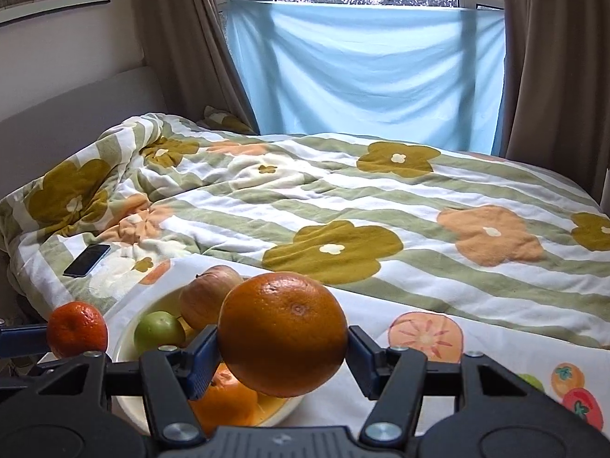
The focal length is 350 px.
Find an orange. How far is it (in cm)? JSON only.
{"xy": [281, 334], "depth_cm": 11.6}
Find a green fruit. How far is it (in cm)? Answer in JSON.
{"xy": [156, 329], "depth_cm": 29.8}
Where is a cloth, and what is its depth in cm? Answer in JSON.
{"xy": [418, 74], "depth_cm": 126.5}
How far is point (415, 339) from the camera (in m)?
0.320
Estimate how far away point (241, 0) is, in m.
1.324
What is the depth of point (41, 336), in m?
0.165
